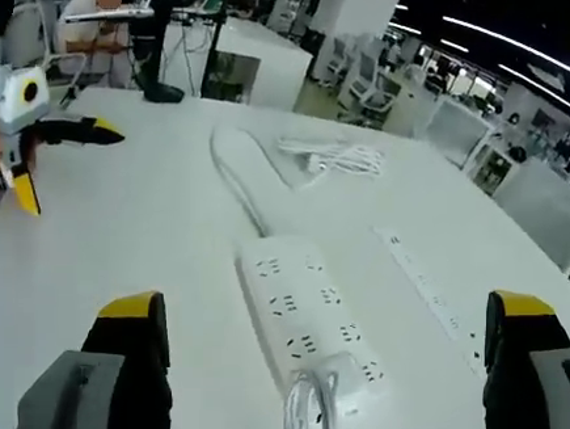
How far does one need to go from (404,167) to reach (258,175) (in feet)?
1.402

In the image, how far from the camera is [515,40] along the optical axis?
2.501m

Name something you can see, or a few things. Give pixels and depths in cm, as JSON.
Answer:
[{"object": "white desk", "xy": [146, 244], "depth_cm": 29.0}, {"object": "slim white socket bar", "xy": [431, 286], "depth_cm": 36.1}, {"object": "monitor stand", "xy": [153, 61], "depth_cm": 77.8}, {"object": "white power strip", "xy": [302, 310], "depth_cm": 25.2}]

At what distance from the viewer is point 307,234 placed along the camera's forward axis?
1.266 ft

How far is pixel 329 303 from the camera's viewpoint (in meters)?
0.264

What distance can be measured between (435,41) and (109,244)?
579.1 cm

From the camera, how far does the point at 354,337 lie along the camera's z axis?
0.241 meters

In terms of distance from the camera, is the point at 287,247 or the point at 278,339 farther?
the point at 287,247

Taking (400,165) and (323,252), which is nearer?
(323,252)

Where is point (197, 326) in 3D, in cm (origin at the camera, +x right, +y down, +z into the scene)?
(-8.6, 10.7, 24.2)

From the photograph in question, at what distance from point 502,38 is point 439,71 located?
4.472ft

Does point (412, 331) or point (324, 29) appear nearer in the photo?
point (412, 331)

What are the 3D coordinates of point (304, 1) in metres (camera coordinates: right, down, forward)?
(0.231, -4.003, 4.135)

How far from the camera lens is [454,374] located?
0.810 feet

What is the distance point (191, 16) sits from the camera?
119.3 centimetres

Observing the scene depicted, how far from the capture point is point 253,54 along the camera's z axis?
178.2 cm

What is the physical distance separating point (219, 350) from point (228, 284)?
0.258 feet

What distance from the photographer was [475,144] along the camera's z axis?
1.488m
